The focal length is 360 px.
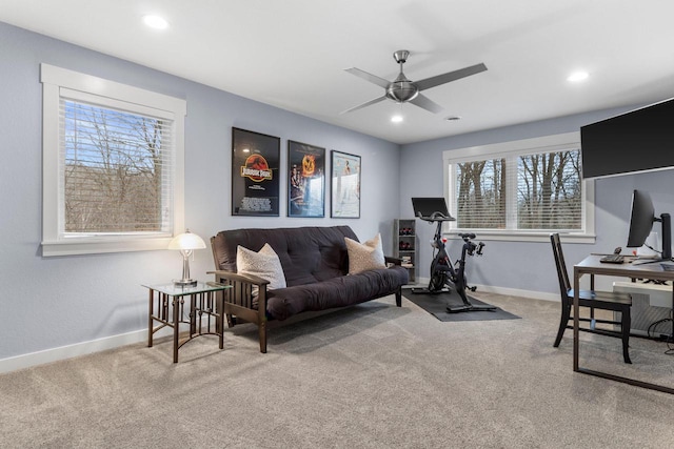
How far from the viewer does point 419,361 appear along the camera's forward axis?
272cm

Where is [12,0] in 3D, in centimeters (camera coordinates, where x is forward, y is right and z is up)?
(227, -203, 140)

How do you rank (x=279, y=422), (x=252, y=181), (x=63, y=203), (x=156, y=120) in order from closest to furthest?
1. (x=279, y=422)
2. (x=63, y=203)
3. (x=156, y=120)
4. (x=252, y=181)

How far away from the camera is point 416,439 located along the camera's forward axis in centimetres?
175

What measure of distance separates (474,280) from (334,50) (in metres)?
4.01

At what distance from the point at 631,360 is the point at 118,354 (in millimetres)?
3919

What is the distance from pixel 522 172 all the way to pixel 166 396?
16.5 feet

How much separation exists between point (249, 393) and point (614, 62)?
388cm

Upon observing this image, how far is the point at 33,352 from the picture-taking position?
2646 millimetres

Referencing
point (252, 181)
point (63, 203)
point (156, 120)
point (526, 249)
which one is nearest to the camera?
point (63, 203)

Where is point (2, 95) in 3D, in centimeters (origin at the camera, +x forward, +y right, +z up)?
(252, -231, 90)

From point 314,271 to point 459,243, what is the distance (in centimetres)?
269

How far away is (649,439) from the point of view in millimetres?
1748

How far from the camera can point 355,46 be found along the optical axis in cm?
287

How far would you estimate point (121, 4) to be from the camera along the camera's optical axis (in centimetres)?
231

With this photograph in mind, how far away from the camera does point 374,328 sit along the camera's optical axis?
3.54 meters

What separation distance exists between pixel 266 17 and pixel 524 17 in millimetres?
1731

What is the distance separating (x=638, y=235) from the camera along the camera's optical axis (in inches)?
107

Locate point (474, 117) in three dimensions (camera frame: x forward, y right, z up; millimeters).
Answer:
(4750, 1793, 1401)

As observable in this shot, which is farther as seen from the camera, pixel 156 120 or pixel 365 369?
pixel 156 120

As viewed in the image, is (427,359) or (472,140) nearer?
(427,359)

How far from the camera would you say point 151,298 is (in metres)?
3.05

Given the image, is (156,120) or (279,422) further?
(156,120)
